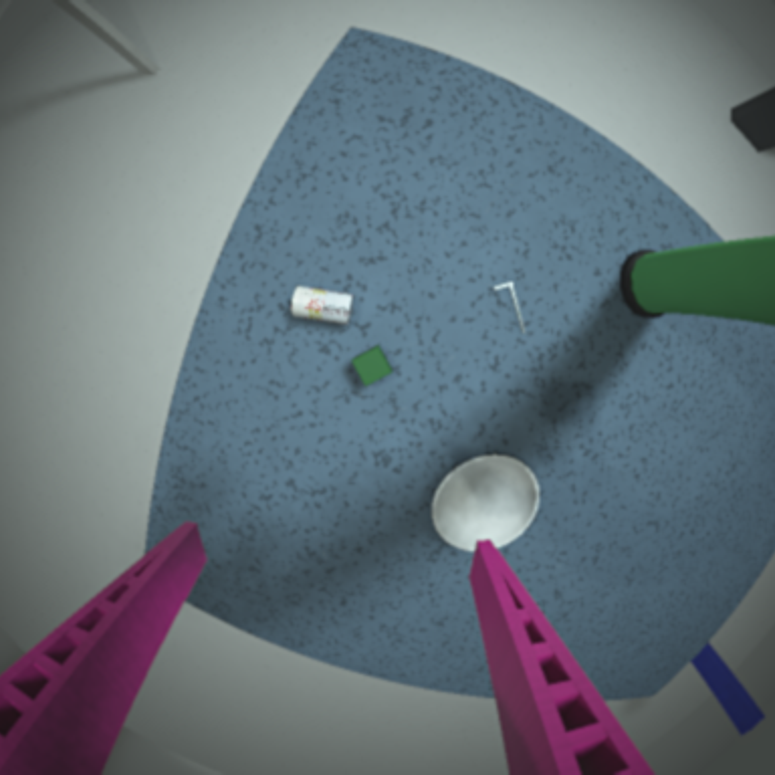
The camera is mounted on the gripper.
What lateral offset do the fingertips have to make up to be aligned with the bowl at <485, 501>? Measure in centimeters.
14.2 cm right
Find the left/right offset of the battery relative to the tips of the gripper. Measure in centimeters.
5.3 cm left
Tell me how to nudge the arm so it's aiming right at the point at <277, 338>. Measure in centimeters.
11.2 cm left, 2.3 cm up
right of the claw: the point at <765, 255>? (yes/no)
Yes
Is the cube less than 10 cm from the gripper's fingertips? (yes/no)
No
On the wrist camera, does the arm need to shift up or down to be pointed dead at the battery?
Up
